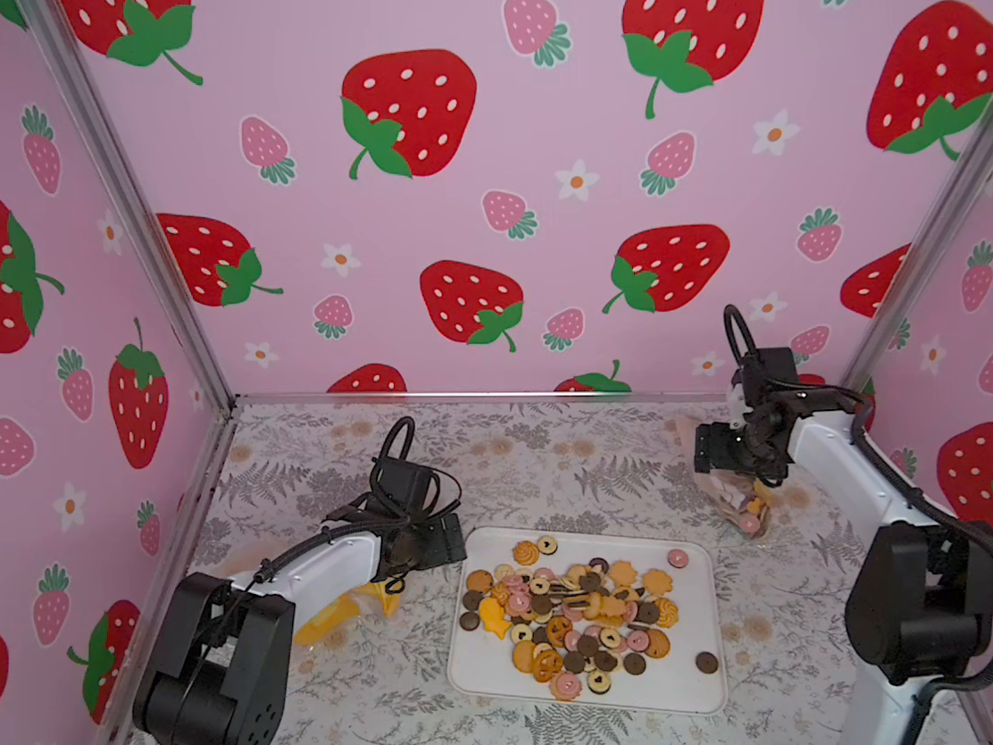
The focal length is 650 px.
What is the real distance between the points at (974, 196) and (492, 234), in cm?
70.1
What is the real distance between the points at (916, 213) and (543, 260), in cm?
57.4
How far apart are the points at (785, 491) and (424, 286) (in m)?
0.703
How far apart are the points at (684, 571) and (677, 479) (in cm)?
18.3
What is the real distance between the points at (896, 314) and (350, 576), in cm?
99.6
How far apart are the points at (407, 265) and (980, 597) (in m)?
0.879
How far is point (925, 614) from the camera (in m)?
0.542
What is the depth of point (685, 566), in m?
1.008
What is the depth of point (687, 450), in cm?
116.9
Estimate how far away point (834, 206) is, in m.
0.992
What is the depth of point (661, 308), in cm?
113.5
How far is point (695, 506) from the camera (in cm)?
108.6
